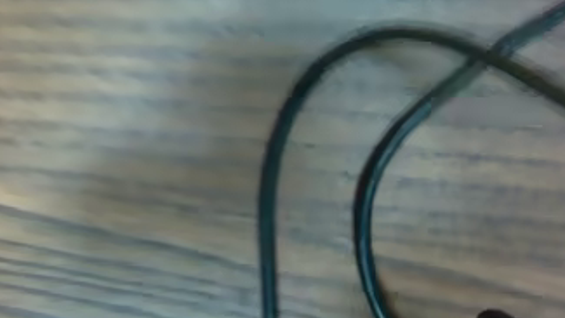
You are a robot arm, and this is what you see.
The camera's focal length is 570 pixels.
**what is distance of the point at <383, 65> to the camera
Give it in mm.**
Around 158 millimeters.

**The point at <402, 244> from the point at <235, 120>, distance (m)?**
Somewhere around 0.058 meters.

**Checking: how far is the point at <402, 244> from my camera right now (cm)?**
Its depth is about 16.4 centimeters.

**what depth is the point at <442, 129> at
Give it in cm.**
16.1 centimeters from the camera.

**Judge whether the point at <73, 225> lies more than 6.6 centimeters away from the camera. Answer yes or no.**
yes

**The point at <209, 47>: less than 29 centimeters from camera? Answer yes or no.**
yes

